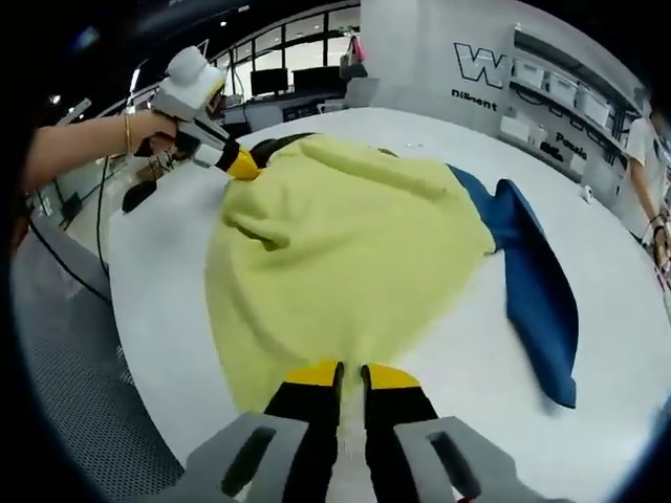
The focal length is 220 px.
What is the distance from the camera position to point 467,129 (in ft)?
2.405

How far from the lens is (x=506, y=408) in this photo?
9.5cm

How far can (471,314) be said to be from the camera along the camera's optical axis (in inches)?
5.78

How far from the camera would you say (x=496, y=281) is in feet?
0.554

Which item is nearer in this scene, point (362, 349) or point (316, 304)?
point (362, 349)

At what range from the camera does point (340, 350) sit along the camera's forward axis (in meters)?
0.123

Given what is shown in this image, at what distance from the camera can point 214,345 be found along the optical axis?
12.6cm

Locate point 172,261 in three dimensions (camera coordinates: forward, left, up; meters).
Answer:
(0.179, 0.186, 0.001)

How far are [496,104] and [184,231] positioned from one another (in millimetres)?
2755

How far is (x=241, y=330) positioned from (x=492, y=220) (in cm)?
26.9

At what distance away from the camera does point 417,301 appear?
6.05 inches

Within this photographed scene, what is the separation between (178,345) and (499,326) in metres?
0.247

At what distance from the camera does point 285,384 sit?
0.268 feet

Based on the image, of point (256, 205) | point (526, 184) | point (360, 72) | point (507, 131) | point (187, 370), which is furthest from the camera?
point (360, 72)

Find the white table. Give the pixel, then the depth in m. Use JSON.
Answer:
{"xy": [467, 351], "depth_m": 0.127}

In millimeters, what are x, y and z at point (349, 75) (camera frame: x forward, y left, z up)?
(1807, -11, 2080)

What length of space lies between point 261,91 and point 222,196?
109.75 inches

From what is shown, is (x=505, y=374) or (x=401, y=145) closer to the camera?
(x=505, y=374)
